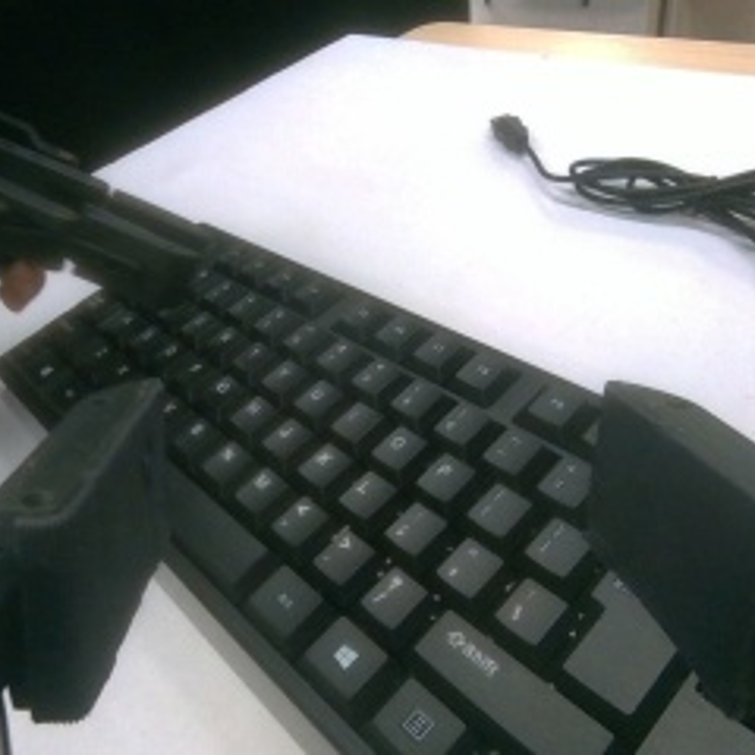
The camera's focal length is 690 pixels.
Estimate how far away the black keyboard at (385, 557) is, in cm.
20.3
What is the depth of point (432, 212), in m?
0.352
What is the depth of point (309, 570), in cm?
19.2
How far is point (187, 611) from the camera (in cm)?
21.1
